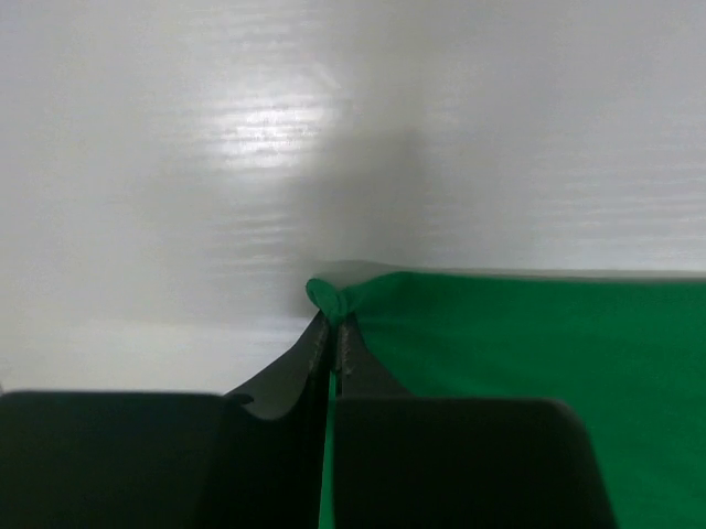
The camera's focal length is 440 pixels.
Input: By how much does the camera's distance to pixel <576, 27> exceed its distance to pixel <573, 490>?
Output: roughly 8.6 centimeters
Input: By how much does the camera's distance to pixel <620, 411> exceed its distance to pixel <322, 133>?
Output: roughly 2.8 centimeters
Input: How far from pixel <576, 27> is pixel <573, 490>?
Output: roughly 12.7 centimeters
